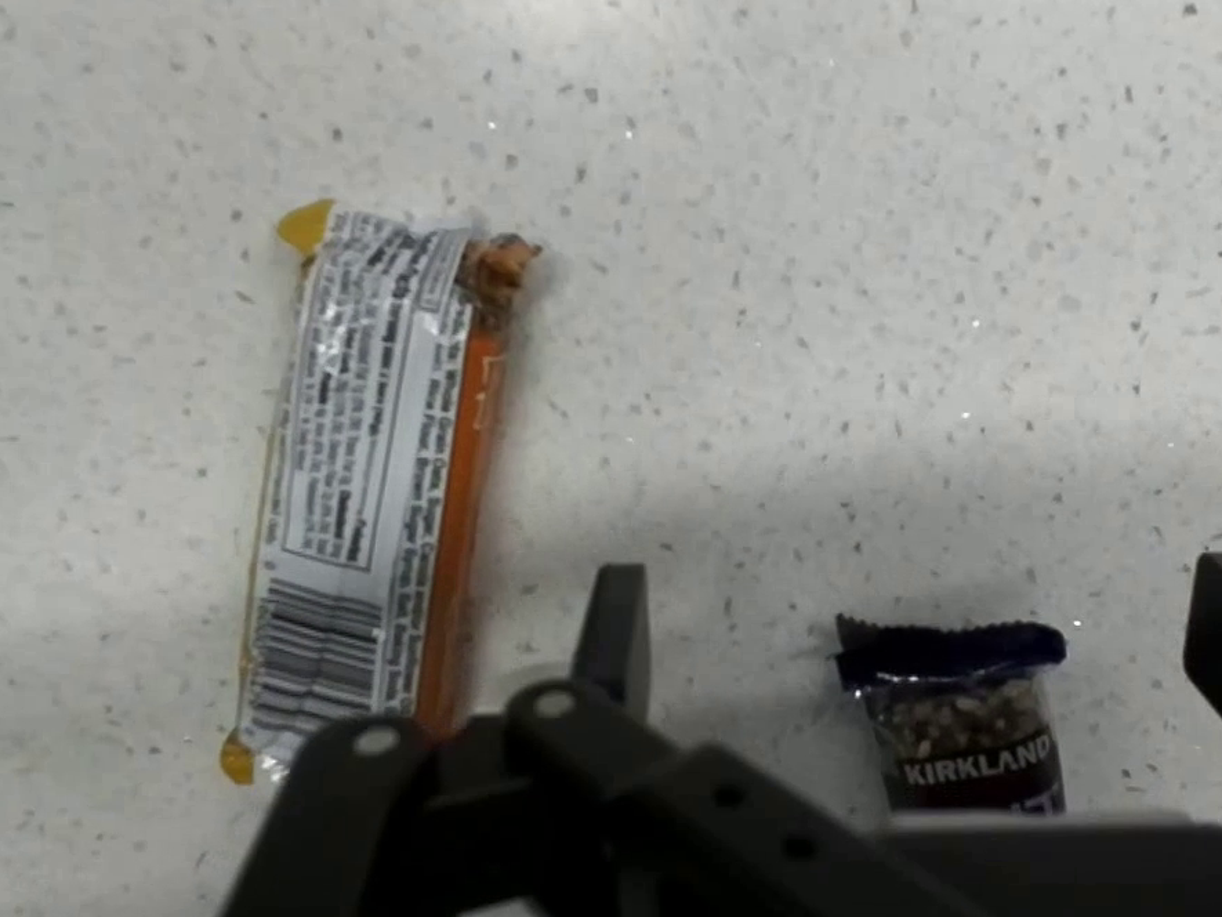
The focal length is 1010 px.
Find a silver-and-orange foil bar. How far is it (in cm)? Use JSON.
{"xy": [369, 471], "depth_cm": 18.5}
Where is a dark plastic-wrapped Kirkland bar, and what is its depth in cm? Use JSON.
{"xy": [965, 725], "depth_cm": 20.4}
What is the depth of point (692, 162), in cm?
19.5
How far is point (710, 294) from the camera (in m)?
0.201
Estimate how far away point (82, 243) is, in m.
0.204
